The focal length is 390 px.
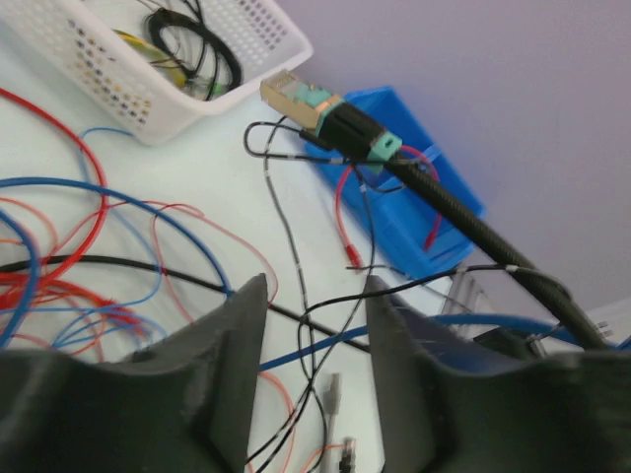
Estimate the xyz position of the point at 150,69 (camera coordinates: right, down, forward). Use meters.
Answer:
(-0.138, -0.139, 0.312)

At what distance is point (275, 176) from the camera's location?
1.756 feet

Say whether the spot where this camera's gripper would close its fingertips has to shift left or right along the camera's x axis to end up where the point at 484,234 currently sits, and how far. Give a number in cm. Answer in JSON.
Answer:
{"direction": "right", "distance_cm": 4.8}

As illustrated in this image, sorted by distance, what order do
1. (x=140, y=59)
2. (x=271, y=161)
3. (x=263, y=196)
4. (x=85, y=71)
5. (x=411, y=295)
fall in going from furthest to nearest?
(x=411, y=295) → (x=271, y=161) → (x=263, y=196) → (x=85, y=71) → (x=140, y=59)

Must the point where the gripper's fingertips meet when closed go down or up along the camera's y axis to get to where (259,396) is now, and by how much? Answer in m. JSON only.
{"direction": "down", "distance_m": 0.126}

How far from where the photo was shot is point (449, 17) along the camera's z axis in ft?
2.137

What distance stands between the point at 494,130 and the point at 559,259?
0.273 metres

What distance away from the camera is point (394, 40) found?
704 mm

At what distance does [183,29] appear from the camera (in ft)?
1.805

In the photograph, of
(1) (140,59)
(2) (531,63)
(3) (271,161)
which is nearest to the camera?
(1) (140,59)

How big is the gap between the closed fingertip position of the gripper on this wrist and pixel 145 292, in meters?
0.232

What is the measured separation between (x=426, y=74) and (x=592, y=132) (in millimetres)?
291

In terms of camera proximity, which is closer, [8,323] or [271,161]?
[8,323]

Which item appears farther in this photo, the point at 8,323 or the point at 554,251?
the point at 554,251

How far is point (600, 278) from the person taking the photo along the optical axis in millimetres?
697

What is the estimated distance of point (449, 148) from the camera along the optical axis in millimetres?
733

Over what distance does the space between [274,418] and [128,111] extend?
0.323 m

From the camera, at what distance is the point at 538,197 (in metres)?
0.695

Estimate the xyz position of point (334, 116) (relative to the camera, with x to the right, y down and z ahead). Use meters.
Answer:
(0.004, -0.033, 0.105)

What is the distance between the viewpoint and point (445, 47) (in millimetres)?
672

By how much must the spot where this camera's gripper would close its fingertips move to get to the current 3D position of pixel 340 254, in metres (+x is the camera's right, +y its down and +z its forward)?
(0.032, 0.004, 0.395)

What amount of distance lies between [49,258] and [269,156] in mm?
317

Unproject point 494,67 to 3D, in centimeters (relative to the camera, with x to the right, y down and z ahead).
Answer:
(29.8, -29.2, 64.9)

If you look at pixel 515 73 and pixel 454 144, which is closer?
pixel 515 73

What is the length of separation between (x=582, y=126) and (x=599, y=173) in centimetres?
8.6

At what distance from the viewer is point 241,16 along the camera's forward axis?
57.4 centimetres

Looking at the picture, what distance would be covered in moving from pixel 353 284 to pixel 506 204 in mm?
386
